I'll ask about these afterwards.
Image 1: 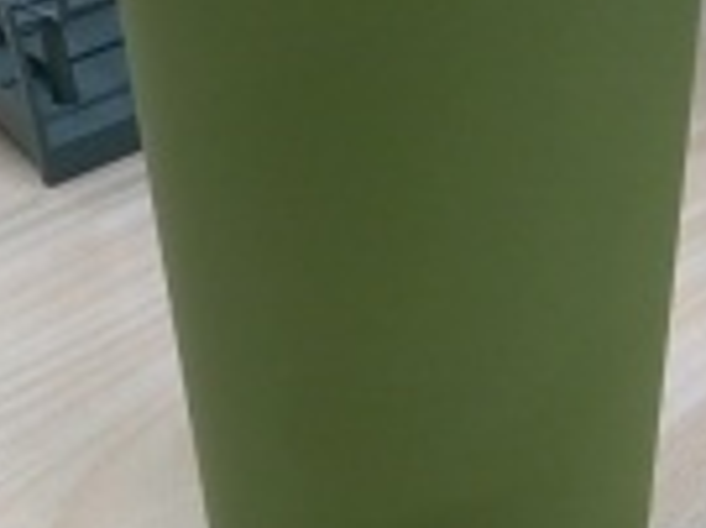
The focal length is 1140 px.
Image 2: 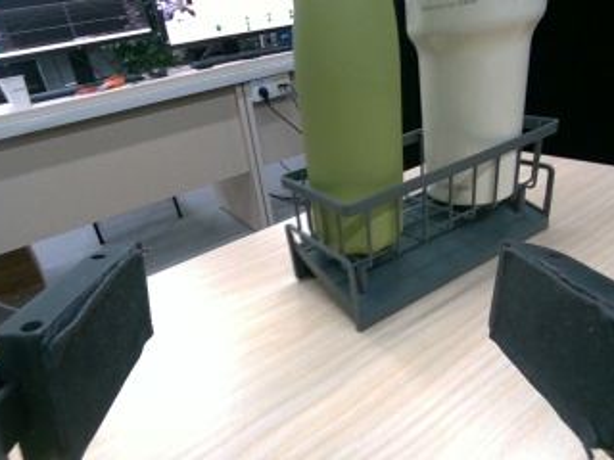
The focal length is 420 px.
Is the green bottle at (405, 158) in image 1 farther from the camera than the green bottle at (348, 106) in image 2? no
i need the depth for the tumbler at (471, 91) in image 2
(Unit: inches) 12.8 inches
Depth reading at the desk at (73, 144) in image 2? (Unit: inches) 52.6 inches
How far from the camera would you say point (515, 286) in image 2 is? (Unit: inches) 3.6 inches
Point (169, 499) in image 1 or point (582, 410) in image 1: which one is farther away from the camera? point (169, 499) in image 1
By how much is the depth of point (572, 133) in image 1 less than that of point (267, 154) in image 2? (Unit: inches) 64.2 inches
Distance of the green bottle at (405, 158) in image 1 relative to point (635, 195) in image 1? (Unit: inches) 1.2 inches
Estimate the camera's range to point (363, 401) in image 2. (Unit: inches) 10.2 inches
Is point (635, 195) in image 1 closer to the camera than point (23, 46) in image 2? yes
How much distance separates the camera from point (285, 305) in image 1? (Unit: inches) 5.3 inches
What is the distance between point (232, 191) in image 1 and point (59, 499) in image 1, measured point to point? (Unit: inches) 4.8 inches
